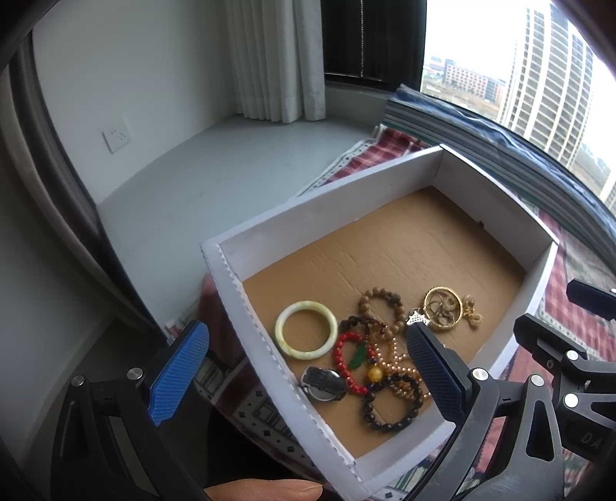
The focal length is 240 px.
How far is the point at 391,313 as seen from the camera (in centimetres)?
29.5

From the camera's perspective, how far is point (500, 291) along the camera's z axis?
296 millimetres

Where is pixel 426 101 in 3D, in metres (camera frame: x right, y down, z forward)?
(0.355, -0.453, 0.529)

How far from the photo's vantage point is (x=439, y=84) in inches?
20.96

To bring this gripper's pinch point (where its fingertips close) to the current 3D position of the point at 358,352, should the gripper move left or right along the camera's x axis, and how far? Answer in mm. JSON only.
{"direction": "right", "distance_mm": 63}

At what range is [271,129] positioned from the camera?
0.683 metres

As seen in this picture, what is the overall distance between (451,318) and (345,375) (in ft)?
0.551

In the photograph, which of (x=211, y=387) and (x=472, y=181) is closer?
(x=211, y=387)

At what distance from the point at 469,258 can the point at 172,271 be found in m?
0.510

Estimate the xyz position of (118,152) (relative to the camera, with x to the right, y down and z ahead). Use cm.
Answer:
(-58.9, -32.4, 52.3)

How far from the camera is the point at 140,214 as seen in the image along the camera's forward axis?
0.470m

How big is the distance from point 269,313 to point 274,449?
177mm

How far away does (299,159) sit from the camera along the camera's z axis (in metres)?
0.553

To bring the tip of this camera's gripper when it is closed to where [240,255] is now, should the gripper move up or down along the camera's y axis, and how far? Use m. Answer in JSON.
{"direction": "up", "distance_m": 0.035}

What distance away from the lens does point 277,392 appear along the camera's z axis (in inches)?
6.27

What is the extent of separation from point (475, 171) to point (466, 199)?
6.7 cm

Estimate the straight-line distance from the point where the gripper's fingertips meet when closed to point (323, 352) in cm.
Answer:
15.4

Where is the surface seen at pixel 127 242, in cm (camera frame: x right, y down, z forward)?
(-39.4, -2.9, 41.7)

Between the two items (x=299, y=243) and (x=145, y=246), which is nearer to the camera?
(x=299, y=243)

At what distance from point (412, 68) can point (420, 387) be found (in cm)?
83.4

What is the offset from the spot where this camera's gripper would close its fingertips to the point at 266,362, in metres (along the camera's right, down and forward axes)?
(-0.031, 0.051, 0.045)

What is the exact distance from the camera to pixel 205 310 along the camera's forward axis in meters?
0.302

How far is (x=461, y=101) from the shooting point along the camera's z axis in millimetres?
524

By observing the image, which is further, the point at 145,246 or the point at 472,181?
the point at 145,246

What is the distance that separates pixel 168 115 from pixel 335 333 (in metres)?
0.819

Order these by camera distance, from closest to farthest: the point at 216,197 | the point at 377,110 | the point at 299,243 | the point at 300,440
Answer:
the point at 300,440, the point at 299,243, the point at 216,197, the point at 377,110

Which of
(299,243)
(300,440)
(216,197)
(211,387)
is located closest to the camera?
(300,440)
